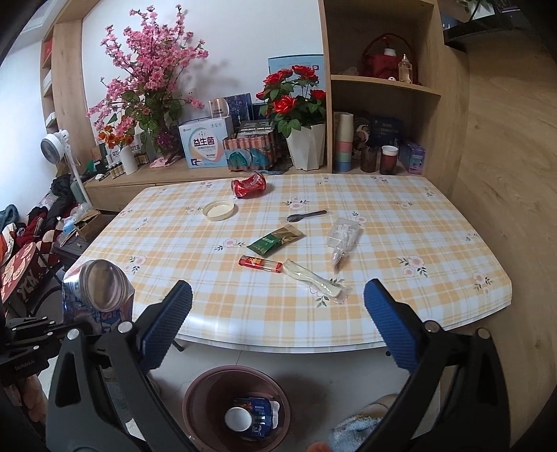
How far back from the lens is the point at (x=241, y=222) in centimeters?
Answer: 54.3 cm
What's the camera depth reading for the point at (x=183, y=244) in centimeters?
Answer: 48.7 cm
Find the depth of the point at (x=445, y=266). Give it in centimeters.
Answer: 34.8 cm
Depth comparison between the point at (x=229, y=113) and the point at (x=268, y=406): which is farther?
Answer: the point at (x=229, y=113)
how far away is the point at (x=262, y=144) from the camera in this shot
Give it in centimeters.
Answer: 79.8 cm
